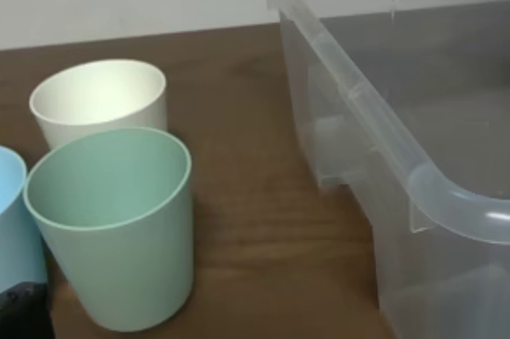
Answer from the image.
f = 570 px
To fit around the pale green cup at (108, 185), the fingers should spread 6.7 centimetres.
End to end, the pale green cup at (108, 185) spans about 10.0 centimetres.
